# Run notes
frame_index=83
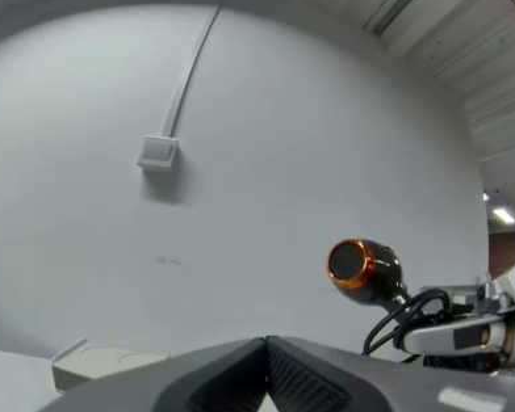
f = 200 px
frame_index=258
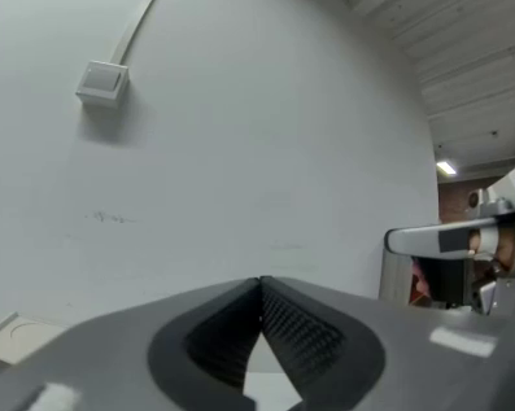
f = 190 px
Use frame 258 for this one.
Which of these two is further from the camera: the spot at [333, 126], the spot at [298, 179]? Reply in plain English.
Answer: My answer is the spot at [333, 126].
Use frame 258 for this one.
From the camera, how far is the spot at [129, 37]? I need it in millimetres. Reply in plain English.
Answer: The spot at [129, 37] sits about 309 mm away.
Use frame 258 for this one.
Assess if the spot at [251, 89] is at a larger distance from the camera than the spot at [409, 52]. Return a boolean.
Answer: false
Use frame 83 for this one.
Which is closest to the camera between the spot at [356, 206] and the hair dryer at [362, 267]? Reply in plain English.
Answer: Closer: the hair dryer at [362, 267]
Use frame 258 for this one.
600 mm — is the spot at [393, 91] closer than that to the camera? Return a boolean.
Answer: false
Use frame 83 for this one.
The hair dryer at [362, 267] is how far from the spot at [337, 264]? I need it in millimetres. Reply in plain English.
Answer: About 31 mm.
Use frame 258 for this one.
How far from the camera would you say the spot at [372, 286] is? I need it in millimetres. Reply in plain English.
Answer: That's 709 mm.
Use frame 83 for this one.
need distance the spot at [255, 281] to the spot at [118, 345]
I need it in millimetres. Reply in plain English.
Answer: That's roughly 394 mm.
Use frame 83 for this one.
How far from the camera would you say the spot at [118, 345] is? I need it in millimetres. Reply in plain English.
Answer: 351 mm or so.
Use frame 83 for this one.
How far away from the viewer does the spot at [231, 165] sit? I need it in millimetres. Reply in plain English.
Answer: 545 mm from the camera.
